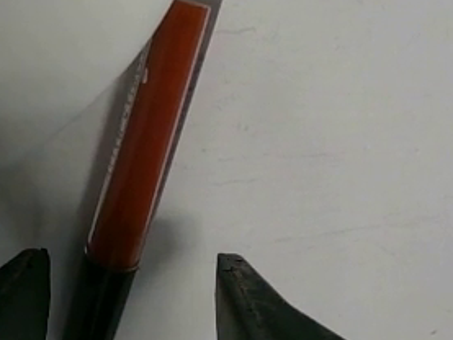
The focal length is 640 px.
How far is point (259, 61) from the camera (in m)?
0.148
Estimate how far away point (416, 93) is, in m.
0.173
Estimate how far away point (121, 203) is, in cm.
14.6
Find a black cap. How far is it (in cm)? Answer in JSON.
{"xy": [102, 290], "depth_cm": 15.7}
